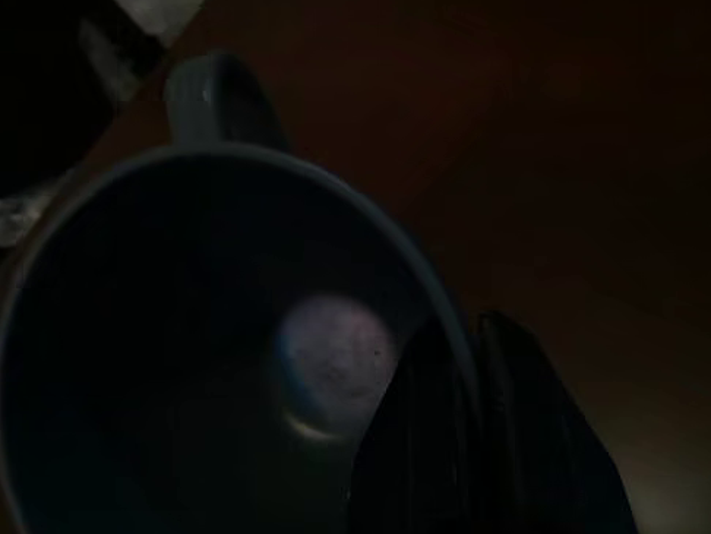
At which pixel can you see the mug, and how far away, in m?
[207,381], 0.147 m

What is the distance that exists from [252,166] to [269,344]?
63 millimetres

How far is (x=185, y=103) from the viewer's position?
0.095 m

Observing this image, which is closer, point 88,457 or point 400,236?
point 400,236

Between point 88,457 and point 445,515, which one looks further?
point 88,457

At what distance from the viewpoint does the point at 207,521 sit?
0.427 ft

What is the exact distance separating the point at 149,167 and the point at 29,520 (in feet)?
0.202

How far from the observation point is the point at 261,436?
146 millimetres

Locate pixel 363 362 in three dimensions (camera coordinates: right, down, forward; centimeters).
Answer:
(0.2, 2.3, 14.6)

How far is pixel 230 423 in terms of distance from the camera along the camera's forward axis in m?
0.146

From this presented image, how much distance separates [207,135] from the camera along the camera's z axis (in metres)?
0.094

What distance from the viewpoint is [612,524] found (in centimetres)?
6.4

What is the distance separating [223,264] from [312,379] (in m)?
0.039

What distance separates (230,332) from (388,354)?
0.126 ft

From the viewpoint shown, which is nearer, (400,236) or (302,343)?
(400,236)

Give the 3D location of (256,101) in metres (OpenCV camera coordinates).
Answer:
(-0.017, -0.029, 0.104)

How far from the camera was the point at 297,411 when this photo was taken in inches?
5.94

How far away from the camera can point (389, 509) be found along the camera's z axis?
6.7cm
